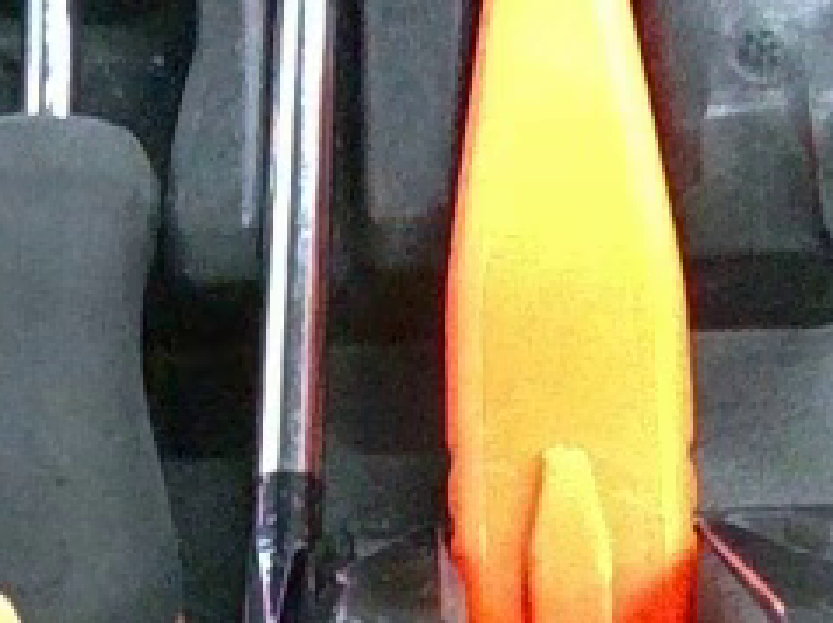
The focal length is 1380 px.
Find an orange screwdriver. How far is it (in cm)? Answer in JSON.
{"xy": [565, 320], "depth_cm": 9.7}
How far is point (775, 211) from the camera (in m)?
0.10
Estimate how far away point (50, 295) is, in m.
0.10
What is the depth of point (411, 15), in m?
0.11
